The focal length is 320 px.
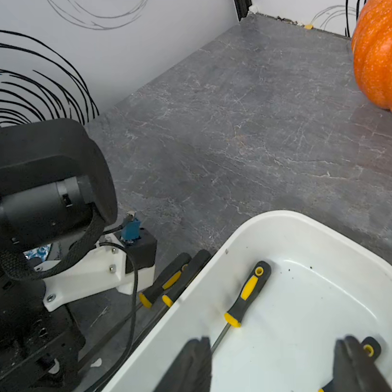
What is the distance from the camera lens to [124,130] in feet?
1.873

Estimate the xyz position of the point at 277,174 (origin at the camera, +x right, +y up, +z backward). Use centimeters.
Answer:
(10.6, 2.6, -40.0)

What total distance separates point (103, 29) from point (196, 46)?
0.659 ft

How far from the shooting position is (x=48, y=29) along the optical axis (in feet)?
1.922

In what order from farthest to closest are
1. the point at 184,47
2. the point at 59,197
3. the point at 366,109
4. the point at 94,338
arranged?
the point at 184,47 → the point at 366,109 → the point at 94,338 → the point at 59,197

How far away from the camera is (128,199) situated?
46.8 centimetres

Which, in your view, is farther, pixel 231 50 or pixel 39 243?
pixel 231 50

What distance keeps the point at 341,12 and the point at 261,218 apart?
47.9cm

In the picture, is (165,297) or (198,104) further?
(198,104)

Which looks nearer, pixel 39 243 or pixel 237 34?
pixel 39 243

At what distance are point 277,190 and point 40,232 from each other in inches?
10.03

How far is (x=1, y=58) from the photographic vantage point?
0.574 metres

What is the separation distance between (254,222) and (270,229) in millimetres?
20

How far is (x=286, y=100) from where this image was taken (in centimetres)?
48.2

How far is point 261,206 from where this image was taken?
38.2 cm

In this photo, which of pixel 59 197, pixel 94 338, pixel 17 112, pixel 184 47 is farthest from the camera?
pixel 184 47

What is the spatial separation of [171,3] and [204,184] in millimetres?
425

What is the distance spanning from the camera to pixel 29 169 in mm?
199

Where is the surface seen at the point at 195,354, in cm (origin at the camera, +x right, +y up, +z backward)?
(0.1, -3.8, -8.9)

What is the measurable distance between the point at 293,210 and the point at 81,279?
21.7 centimetres

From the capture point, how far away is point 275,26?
633mm

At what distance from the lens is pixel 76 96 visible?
65.7cm

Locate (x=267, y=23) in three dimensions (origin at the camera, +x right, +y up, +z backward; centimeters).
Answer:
(15.3, 34.6, -65.1)
